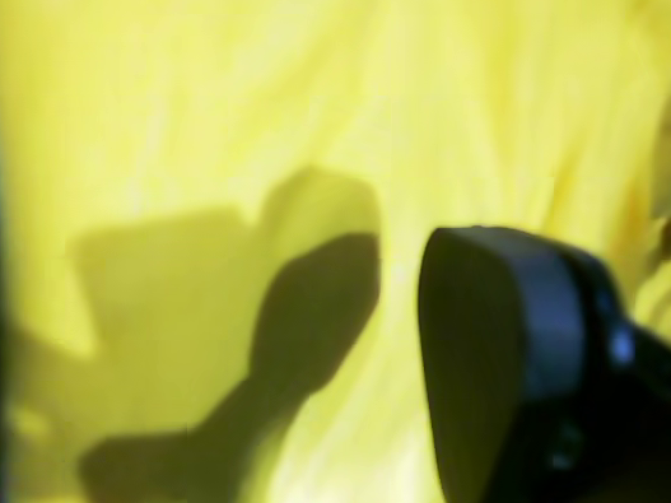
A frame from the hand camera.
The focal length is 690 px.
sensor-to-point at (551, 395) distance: 7.6 cm
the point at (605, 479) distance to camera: 7.9 cm
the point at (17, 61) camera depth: 9.4 cm
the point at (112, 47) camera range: 9.8 cm
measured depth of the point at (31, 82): 9.3 cm
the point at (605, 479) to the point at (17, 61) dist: 9.1 cm
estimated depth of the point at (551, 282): 7.9 cm
